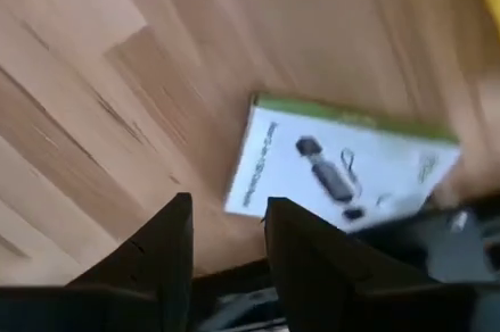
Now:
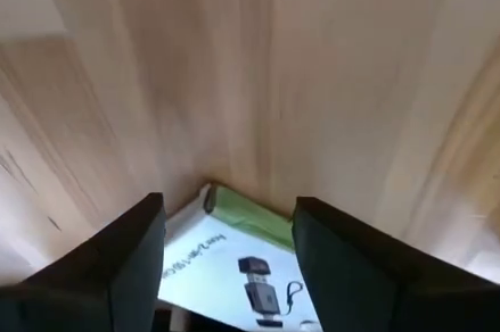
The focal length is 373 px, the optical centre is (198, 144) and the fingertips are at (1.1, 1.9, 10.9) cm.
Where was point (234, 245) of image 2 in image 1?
[286, 130]
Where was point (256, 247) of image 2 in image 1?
[302, 125]
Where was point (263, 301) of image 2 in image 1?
[335, 185]
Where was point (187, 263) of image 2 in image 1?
[263, 161]
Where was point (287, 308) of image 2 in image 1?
[357, 187]
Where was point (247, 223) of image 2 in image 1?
[287, 107]
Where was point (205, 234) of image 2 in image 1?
[263, 126]
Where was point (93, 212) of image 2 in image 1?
[196, 157]
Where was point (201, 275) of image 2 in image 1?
[277, 171]
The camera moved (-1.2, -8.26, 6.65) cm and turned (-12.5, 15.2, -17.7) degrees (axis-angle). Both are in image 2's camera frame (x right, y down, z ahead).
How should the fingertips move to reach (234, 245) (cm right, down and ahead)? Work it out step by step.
Match in image 1: (286, 130)
Lens distortion: small
Corrected for the turn = (286, 130) rotated by (12.5, -15.2, 17.7) degrees = (200, 62)
Shift in y = 62 - 245 = -183 px
Pixels from centre = 62 - 144 = -82 px
Depth = (focal length · move down - pixels from centre · move ahead) / shift = (373 · (-8.26) - (-82) · 6.65) / (-183) = (-3080.98 - (-545.3)) / (-183) = -2535.68 / (-183) = 13.9 cm
Right of the camera = (x - centre x) · depth / focal length = (234 - 198) · 13.9 / 373 = 1.3 cm
Down from the camera = (y - centre y) · depth / focal length = (245 - 144) · 13.9 / 373 = 3.8 cm
From the fingertips = (right, down, depth) - fingertips = (1.3, 3.8, 13.9) - (1.1, 1.9, 10.9) = (0.2, 1.9, 3.0) cm
Between the fingers? no
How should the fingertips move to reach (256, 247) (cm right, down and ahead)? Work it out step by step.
Match in image 1: (302, 125)
Lens distortion: small
Corrected for the turn = (302, 125) rotated by (12.5, -15.2, 17.7) degrees = (216, 62)
Shift in y = 62 - 247 = -185 px
Pixels from centre = 62 - 144 = -82 px
Depth = (focal length · move down - pixels from centre · move ahead) / shift = (373 · (-8.26) - (-82) · 6.65) / (-185) = (-3080.98 - (-545.3)) / (-185) = -2535.68 / (-185) = 13.7 cm
Right of the camera = (x - centre x) · depth / focal length = (256 - 198) · 13.7 / 373 = 2.1 cm
Down from the camera = (y - centre y) · depth / focal length = (247 - 144) · 13.7 / 373 = 3.8 cm
From the fingertips = (right, down, depth) - fingertips = (2.1, 3.8, 13.7) - (1.1, 1.9, 10.9) = (1.0, 1.9, 2.8) cm
Between the fingers? no
